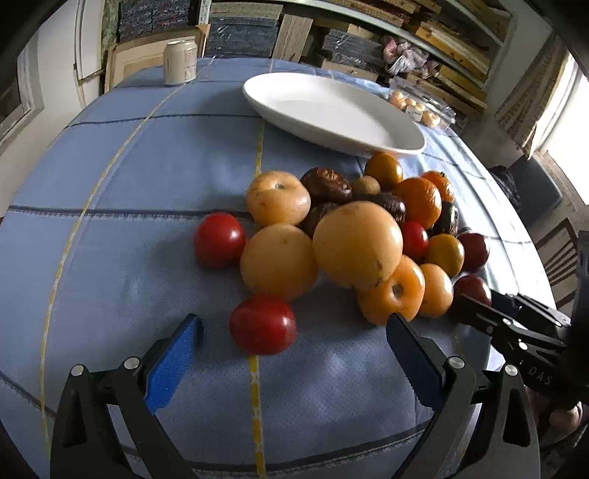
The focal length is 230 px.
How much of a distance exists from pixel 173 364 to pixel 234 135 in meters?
0.22

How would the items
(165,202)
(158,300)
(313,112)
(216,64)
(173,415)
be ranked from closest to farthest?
(173,415)
(158,300)
(165,202)
(313,112)
(216,64)

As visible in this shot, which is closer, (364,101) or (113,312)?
(113,312)

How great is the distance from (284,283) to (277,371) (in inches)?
1.89

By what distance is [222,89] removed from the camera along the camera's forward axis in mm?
284

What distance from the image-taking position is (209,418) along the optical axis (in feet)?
0.28

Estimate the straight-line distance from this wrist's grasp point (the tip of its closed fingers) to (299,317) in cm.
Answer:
0.5

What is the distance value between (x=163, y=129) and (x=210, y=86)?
16.9cm

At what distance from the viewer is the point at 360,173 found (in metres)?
0.22

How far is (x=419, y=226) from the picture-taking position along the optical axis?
156 mm

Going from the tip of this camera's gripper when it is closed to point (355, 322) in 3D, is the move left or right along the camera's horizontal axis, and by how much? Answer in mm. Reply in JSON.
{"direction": "right", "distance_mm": 37}

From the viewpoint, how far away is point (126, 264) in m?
0.12

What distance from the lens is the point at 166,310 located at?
0.365ft

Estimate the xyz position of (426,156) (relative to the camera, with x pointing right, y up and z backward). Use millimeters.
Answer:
(210, 151, -299)

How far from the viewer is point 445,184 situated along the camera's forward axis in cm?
19.1

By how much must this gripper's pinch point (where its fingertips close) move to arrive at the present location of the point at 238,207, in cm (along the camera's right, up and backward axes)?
(-4.2, 6.7, -3.1)

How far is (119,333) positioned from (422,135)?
380 millimetres

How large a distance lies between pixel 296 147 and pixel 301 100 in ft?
0.46

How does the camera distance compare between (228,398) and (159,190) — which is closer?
(228,398)

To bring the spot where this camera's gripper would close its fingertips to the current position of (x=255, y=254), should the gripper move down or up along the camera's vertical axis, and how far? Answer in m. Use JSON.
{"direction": "up", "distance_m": 0.033}

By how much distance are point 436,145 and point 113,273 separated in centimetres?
51.6

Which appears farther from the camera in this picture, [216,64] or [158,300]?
[216,64]

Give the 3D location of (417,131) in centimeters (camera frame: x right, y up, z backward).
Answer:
(17.8, 17.4, -26.2)

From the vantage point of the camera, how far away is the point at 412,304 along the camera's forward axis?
114mm

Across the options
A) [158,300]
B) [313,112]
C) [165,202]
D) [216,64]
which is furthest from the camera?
[216,64]

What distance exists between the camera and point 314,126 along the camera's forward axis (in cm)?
17.8

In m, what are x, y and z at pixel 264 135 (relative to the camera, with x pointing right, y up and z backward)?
(-0.033, 0.124, -0.220)
